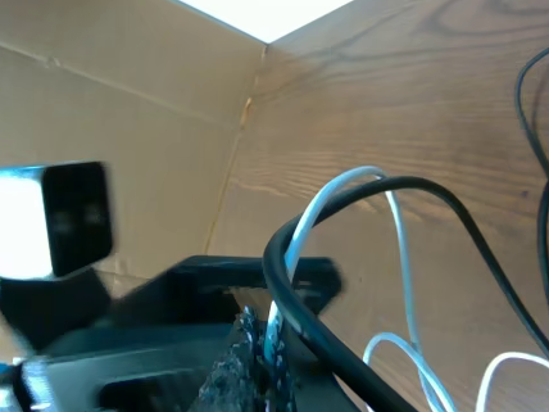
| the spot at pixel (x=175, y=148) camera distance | 90.4 cm |
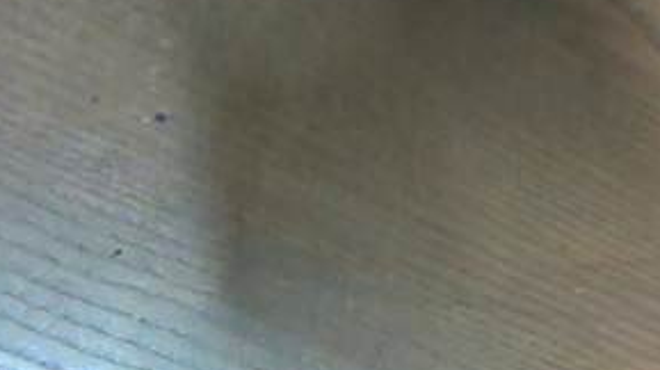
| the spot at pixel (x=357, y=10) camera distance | 23.7 cm |
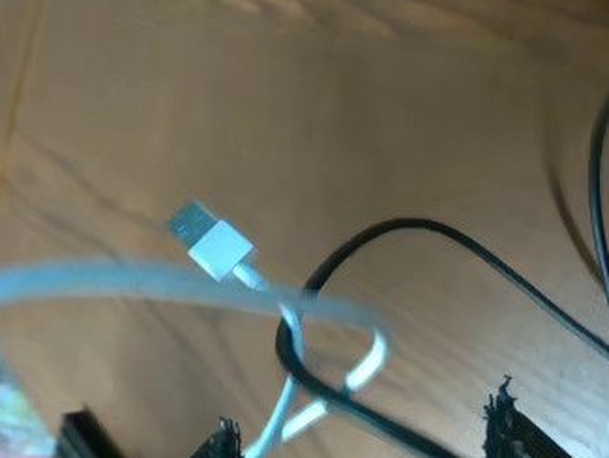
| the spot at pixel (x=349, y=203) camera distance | 36.3 cm |
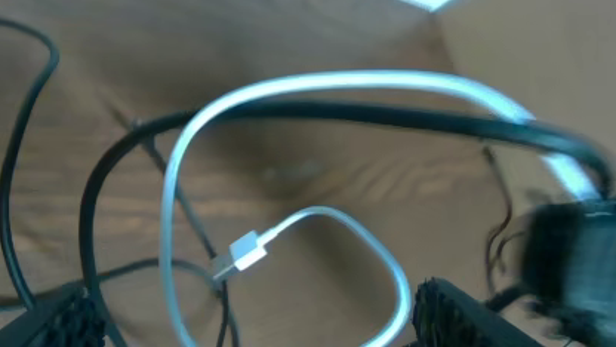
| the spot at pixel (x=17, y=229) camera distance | 30.3 cm |
